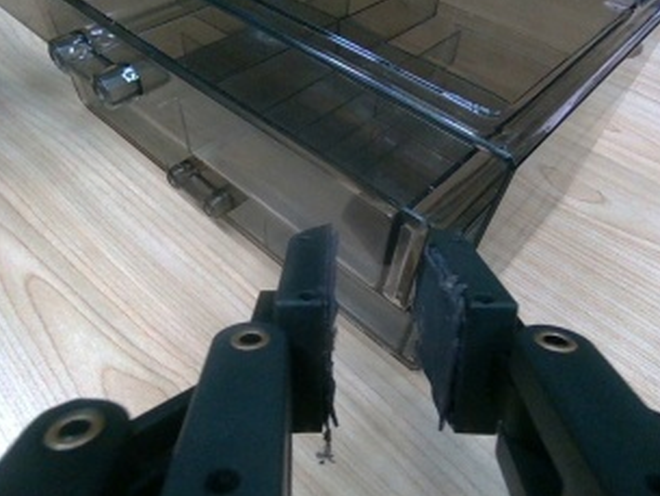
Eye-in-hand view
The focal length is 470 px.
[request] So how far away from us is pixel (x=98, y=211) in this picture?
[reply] roughly 21.9 cm
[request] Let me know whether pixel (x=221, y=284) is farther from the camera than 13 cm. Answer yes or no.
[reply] yes
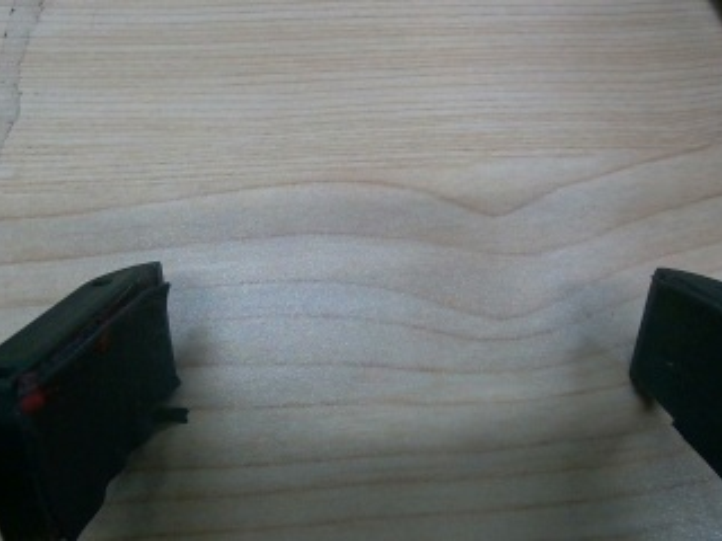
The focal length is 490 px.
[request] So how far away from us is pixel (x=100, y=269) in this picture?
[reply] roughly 10.4 cm
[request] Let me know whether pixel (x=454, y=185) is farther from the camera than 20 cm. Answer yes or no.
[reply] no
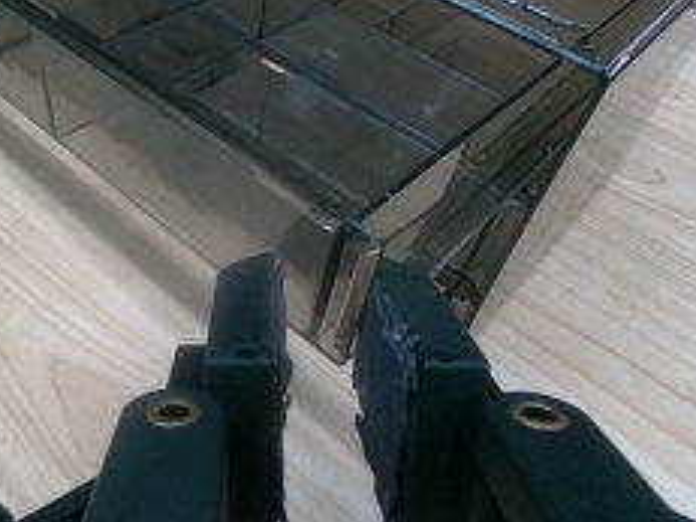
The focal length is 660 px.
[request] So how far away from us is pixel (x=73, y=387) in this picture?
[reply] roughly 17.8 cm
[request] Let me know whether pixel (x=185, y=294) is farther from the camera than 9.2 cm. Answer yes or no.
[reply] yes
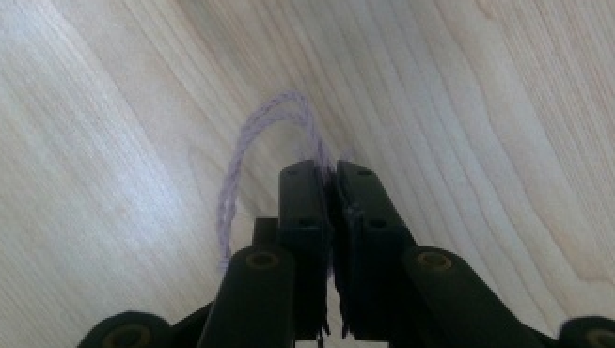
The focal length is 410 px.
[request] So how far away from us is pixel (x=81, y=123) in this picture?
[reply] roughly 15.0 cm
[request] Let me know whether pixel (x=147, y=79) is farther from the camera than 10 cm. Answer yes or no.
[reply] yes
